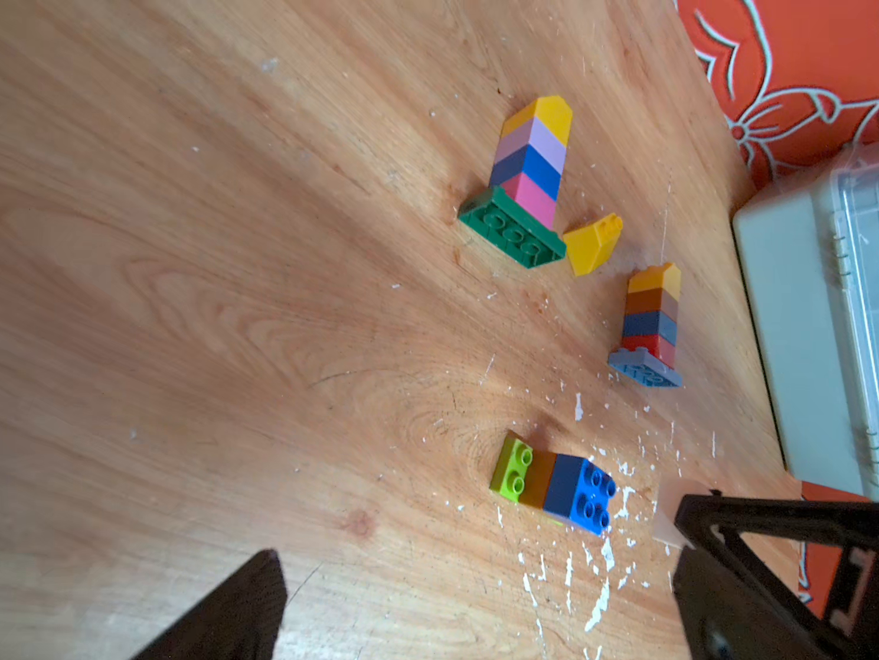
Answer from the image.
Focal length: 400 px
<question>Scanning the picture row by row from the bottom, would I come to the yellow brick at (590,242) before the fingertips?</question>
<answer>No.</answer>
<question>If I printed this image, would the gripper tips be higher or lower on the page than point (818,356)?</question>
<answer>In the image, the gripper tips appear lower than point (818,356).</answer>
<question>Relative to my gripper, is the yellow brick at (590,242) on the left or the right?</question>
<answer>The answer is right.</answer>
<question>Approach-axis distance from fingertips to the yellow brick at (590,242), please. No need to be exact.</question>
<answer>Approximately 9 inches.</answer>
